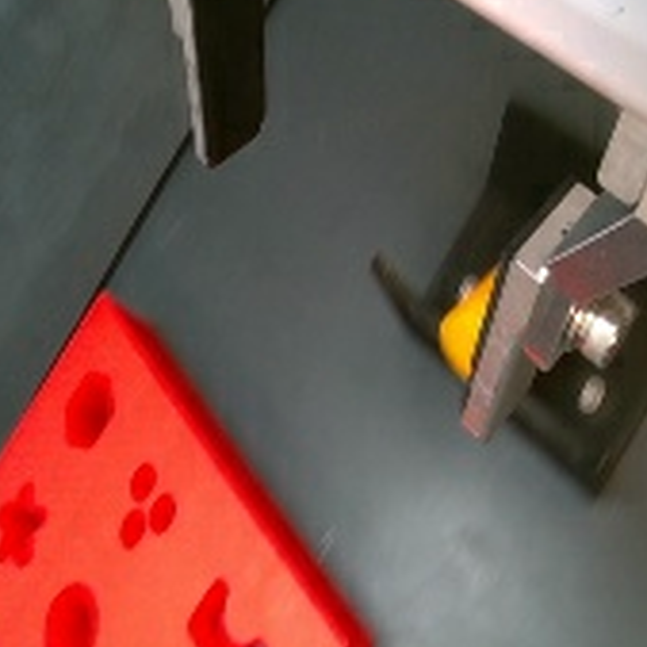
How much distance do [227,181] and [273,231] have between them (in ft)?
0.172

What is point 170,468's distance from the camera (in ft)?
1.080

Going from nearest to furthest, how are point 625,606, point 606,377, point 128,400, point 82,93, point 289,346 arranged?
1. point 625,606
2. point 606,377
3. point 128,400
4. point 289,346
5. point 82,93

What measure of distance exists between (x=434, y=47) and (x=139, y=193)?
0.220 m

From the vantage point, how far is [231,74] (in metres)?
0.167

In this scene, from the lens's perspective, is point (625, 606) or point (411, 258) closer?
point (625, 606)

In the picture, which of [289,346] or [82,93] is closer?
[289,346]

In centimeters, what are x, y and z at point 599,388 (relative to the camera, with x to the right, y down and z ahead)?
(13.4, 2.4, 29.3)

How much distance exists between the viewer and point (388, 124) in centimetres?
39.1

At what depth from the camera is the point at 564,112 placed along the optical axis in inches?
13.74

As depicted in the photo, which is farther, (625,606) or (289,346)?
(289,346)

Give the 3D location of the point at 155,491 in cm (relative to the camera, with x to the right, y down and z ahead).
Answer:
(-9.4, 7.1, 32.9)

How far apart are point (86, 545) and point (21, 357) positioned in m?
0.151

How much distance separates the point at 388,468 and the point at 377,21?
0.228m

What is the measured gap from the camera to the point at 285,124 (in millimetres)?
423

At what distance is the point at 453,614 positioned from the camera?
304mm

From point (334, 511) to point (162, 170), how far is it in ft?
0.760

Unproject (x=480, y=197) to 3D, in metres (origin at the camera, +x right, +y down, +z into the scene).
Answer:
(0.089, -0.054, 0.348)

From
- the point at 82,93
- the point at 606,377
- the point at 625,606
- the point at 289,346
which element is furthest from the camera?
the point at 82,93

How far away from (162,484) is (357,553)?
113mm

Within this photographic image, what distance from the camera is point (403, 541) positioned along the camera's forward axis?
322 mm

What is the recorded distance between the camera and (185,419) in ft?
1.099

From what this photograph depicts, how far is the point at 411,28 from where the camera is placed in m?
0.403
